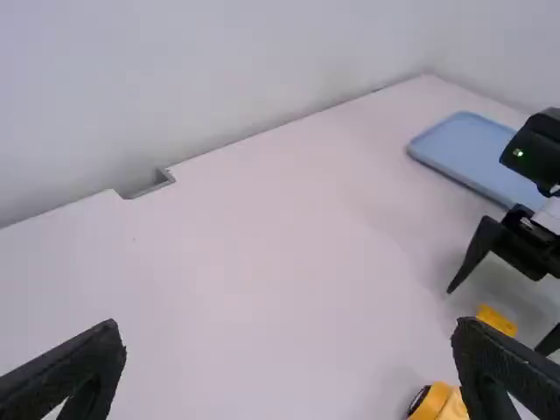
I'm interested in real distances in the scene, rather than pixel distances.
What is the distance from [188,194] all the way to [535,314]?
0.396 meters

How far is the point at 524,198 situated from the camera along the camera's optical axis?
49.4cm

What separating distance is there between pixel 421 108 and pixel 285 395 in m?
0.641

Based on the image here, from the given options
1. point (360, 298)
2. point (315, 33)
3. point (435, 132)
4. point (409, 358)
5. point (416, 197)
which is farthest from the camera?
point (435, 132)

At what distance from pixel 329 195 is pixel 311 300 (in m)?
0.164

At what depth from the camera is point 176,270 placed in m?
0.321

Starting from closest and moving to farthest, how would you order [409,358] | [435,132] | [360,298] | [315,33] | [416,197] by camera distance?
[409,358], [360,298], [416,197], [315,33], [435,132]

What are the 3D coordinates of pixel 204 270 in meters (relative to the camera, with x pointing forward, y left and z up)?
(0.325, 0.079, -0.055)

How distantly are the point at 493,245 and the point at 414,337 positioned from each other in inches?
4.64

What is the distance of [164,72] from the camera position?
0.389 m

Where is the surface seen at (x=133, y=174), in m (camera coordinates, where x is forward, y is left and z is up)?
(0.428, 0.194, 0.049)

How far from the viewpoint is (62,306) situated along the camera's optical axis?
0.913ft

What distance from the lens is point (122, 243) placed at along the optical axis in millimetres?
335

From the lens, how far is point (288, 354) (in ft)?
0.906

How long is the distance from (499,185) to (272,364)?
0.438 meters

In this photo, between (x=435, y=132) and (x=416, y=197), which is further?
(x=435, y=132)

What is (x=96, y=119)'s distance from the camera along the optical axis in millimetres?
363

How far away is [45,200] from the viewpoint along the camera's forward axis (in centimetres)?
36.6

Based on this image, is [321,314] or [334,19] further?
[334,19]

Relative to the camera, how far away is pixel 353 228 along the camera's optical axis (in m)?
0.401

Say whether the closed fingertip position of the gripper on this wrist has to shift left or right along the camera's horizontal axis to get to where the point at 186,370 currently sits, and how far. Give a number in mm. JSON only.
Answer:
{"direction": "left", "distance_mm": 76}

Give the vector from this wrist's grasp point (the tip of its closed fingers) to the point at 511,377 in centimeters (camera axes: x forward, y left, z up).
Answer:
(-2.4, -4.7, 0.0)

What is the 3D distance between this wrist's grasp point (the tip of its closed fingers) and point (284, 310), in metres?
0.218

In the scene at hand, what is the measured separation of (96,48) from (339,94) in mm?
447

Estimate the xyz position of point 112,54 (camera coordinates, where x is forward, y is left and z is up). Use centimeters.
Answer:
(34.1, 17.6, 16.0)

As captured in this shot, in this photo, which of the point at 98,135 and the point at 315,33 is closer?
the point at 98,135

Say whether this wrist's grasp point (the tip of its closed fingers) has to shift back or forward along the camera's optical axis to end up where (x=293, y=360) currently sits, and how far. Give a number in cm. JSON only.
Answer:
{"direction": "forward", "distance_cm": 17.8}
